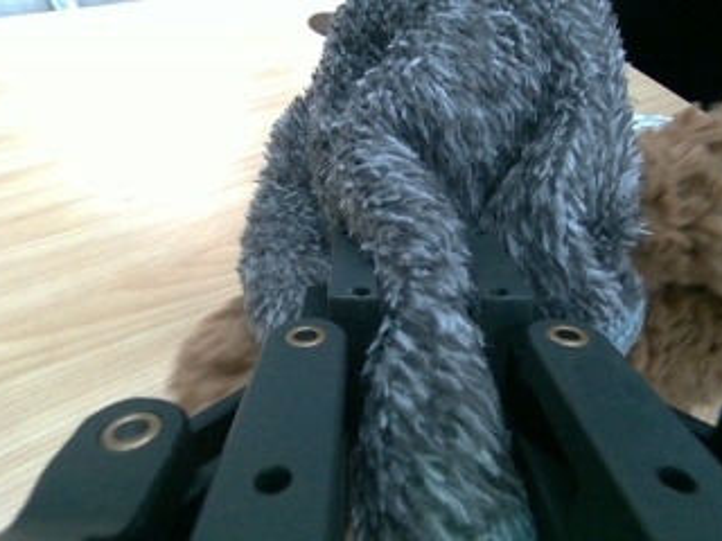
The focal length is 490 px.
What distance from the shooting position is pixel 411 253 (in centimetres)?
8.7

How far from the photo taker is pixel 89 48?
1.146 feet

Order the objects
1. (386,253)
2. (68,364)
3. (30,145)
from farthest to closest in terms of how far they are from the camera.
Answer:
(30,145) > (68,364) > (386,253)

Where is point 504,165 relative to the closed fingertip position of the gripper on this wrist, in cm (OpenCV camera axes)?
(2.5, -2.0, 0.6)

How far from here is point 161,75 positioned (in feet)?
1.12

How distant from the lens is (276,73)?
1.201ft

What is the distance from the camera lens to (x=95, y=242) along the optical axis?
249 millimetres

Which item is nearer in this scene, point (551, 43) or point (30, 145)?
point (551, 43)

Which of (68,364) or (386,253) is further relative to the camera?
(68,364)

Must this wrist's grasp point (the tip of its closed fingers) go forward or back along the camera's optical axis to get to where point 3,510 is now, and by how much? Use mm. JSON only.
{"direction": "forward", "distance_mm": 67}

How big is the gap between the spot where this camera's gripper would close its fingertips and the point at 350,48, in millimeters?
56

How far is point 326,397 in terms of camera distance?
0.209 ft

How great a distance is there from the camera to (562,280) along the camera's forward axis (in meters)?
0.10

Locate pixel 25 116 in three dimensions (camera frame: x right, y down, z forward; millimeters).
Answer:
(-200, -92, 298)

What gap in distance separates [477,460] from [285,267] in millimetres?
67

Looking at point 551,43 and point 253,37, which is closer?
point 551,43

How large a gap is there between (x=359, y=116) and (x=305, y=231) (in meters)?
0.03

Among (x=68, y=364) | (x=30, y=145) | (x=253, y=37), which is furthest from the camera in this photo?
(x=253, y=37)

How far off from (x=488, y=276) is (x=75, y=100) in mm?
321

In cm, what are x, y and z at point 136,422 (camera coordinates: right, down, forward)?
(-2.8, 1.9, 6.3)

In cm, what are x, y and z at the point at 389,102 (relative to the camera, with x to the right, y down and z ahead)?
(0.6, -3.6, 10.6)

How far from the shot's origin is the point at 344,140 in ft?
0.35

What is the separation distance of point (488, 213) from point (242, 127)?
0.25m

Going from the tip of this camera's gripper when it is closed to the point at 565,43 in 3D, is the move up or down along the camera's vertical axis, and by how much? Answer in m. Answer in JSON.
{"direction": "up", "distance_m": 0.047}

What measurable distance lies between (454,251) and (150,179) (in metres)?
0.24

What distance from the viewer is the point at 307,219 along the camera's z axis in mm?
123

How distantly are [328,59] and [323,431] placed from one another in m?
0.10
